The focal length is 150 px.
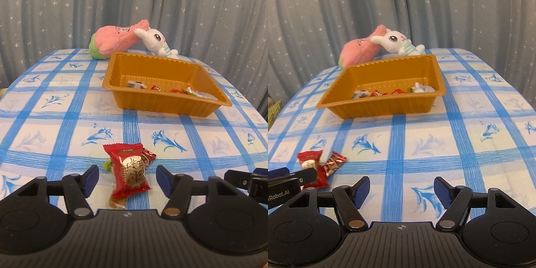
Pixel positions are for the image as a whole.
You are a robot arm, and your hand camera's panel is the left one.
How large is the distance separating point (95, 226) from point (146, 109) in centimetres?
28.1

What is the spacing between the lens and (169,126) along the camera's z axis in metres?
0.293

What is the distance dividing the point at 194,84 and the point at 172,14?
480 millimetres

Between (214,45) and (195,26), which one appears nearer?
(195,26)

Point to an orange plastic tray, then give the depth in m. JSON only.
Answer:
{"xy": [164, 102], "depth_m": 0.293}

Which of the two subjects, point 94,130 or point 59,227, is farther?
point 94,130

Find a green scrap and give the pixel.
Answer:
(107, 165)

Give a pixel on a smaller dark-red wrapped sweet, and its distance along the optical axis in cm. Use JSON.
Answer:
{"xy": [148, 156], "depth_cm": 22.2}

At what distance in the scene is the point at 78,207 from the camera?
6.2 centimetres

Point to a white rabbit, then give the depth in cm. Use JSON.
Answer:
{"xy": [156, 41], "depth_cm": 45.7}

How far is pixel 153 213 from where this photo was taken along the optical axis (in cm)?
6.0

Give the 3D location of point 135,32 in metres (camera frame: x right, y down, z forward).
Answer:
(0.010, -0.349, 0.445)

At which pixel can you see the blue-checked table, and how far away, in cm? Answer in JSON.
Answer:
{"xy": [53, 128], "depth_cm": 25.1}

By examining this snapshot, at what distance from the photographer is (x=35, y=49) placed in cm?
63.7

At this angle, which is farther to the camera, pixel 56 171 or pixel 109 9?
pixel 109 9

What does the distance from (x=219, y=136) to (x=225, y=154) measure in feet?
0.157

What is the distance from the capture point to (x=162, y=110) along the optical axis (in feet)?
1.038

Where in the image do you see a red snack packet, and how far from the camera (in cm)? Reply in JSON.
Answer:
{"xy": [130, 172], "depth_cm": 15.7}

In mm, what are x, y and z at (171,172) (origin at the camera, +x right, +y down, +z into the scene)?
(56, 57, 221)

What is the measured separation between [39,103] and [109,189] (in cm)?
25.2

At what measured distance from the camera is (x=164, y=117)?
313mm

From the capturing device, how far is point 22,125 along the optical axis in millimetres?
243

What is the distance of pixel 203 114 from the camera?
12.77 inches
